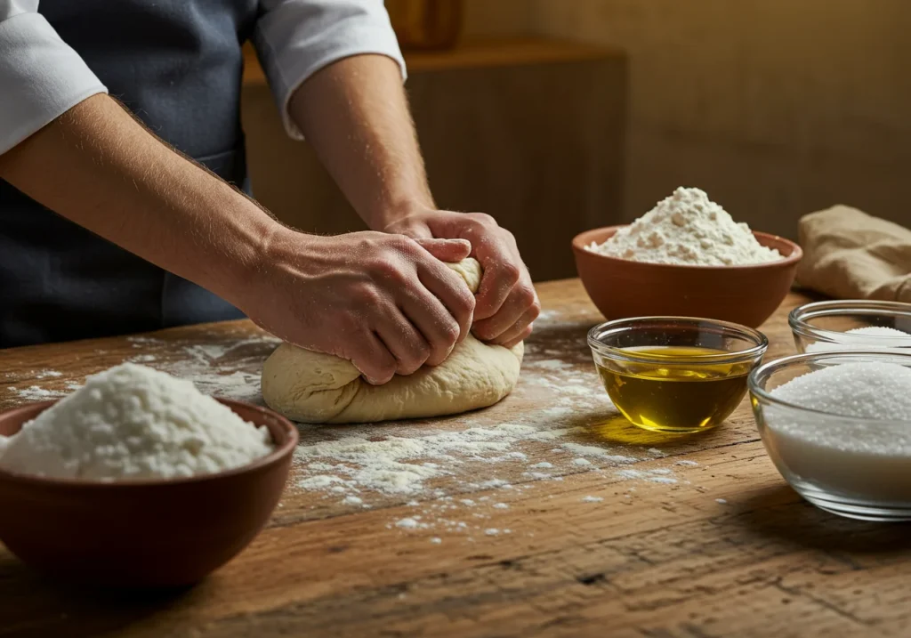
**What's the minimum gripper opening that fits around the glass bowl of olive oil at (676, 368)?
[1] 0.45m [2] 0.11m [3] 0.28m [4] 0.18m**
2

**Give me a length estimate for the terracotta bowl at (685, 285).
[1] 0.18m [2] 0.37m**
1

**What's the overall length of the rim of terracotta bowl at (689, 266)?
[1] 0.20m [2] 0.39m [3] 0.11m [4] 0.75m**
1

